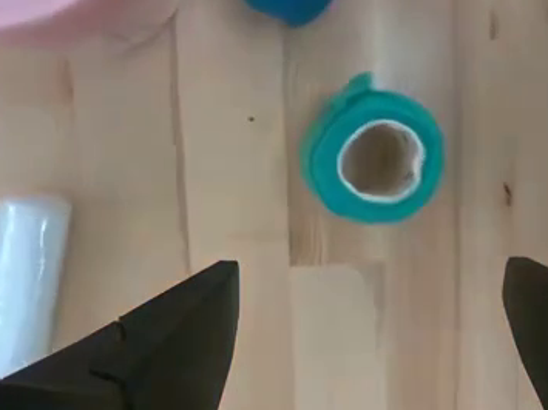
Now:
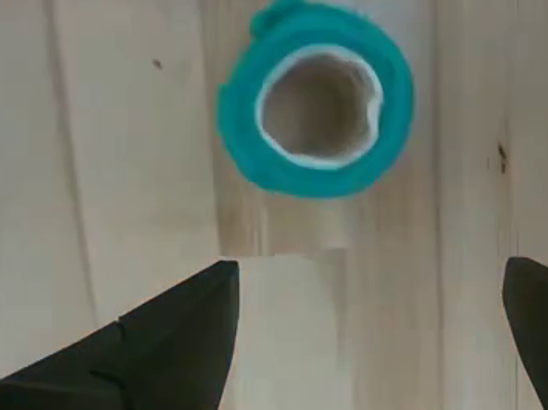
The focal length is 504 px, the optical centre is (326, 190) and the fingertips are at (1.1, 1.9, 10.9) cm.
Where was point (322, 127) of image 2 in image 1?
[374, 171]
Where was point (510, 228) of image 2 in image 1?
[512, 249]
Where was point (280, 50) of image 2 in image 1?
[356, 122]
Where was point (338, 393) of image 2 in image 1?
[375, 381]
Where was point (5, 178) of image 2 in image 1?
[134, 203]
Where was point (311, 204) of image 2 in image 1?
[359, 226]
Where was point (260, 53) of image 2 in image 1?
[342, 123]
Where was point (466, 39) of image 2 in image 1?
[481, 104]
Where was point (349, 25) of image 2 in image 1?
[403, 106]
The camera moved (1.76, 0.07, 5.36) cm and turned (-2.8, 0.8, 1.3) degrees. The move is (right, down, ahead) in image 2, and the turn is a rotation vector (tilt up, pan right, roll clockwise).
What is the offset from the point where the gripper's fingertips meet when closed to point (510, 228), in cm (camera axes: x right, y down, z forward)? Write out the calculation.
Same point in image 1: (512, 249)
Lens distortion: small
With the camera's turn undone = (512, 249) rotated by (2.8, -0.8, -1.3) degrees = (504, 220)
Disparity in y = 220 − 228 = -8 px, too small to triangulate
Depth by eye ≈ 18.4 cm
Right of the camera = (x − centre x) × depth / focal length = (510 − 326) × 18.4 / 504 = 6.7 cm
Down from the camera = (y − centre y) × depth / focal length = (228 − 190) × 18.4 / 504 = 1.4 cm
From the fingertips = (right, down, depth) − fingertips = (6.7, 1.4, 18.4) − (1.1, 1.9, 10.9) = (5.6, -0.5, 7.5) cm
Between the fingers? no
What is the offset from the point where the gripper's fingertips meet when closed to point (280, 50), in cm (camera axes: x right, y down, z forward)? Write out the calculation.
Same point in image 1: (356, 122)
Lens distortion: small
With the camera's turn undone = (356, 122) rotated by (2.8, -0.8, -1.3) degrees = (347, 96)
Disparity in x = 347 − 280 = 67 px
Pixels from centre = 347 − 326 = 21 px
Depth = (focal length × move right − pixels from centre × move ahead) / disparity = (504 × 1.76 − 21 × 5.36) / 67 = (887.04 − 112.56) / 67 = 774.48 / 67 = 11.6 cm
Right of the camera = (x − centre x) × depth / focal length = (280 − 326) × 11.6 / 504 = -1.1 cm
Down from the camera = (y − centre y) × depth / focal length = (50 − 190) × 11.6 / 504 = -3.2 cm
From the fingertips = (right, down, depth) − fingertips = (-1.1, -3.2, 11.6) − (1.1, 1.9, 10.9) = (-2.2, -5.1, 0.7) cm
Between the fingers? no
